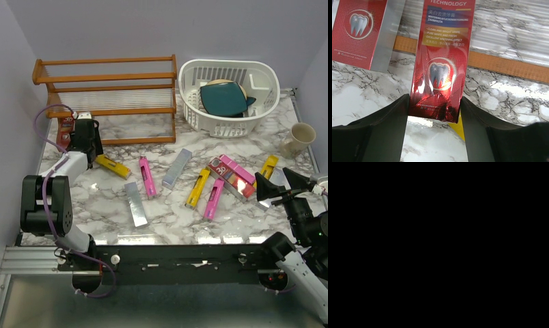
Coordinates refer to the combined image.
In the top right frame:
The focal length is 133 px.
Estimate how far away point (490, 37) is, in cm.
19.9
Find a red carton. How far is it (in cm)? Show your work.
Location: (440, 50)
Endpoints: (416, 54), (467, 61)
Size in pixels = sqrt((467 - 416)**2 + (61 - 54)**2) = 51 px
Actual size ~ 5.2 cm
Distance from the camera = focal length * actual size / size in pixels = 133 * 5.2 / 51 = 13.6 cm
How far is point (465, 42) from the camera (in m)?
0.13
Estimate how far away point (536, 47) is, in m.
0.20
